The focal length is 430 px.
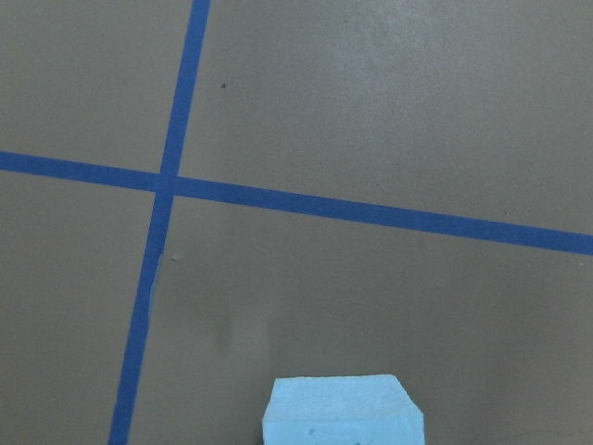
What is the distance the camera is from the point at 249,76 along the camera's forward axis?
0.232 m

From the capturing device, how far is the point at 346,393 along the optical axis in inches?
7.35

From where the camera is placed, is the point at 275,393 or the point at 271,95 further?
the point at 271,95

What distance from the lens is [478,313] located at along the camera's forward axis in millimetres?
216

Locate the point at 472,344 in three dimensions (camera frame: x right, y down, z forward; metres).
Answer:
(0.088, 0.062, 0.215)

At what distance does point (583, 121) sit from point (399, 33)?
106 mm

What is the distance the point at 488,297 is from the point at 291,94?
147 mm

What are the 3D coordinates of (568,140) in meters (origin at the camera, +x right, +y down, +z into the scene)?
(0.141, -0.042, 0.221)

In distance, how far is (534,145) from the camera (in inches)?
8.74

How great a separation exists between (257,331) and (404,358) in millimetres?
76

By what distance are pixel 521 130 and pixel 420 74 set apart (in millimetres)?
60

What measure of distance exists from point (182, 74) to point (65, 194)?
3.58 inches

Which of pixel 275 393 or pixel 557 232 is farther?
pixel 557 232

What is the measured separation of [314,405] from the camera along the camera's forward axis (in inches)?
6.80

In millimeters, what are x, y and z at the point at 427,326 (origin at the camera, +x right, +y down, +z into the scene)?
(66, 54, 216)

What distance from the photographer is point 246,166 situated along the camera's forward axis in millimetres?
228

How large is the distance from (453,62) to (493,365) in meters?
0.158

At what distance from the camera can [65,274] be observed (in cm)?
22.7

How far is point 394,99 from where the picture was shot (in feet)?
0.746

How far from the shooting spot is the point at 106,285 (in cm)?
22.5

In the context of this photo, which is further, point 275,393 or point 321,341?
point 321,341
